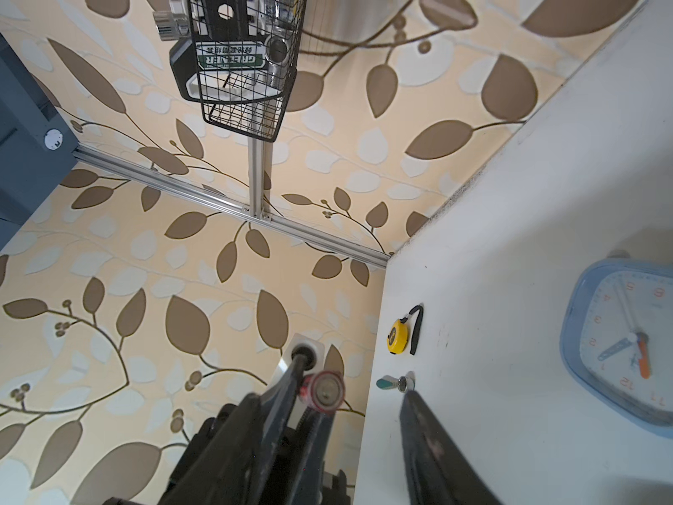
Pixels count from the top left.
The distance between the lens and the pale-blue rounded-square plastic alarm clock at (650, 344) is 180 millimeters.
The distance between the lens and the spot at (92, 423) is 598 millimeters.
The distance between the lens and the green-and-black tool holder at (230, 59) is 297 millimeters.
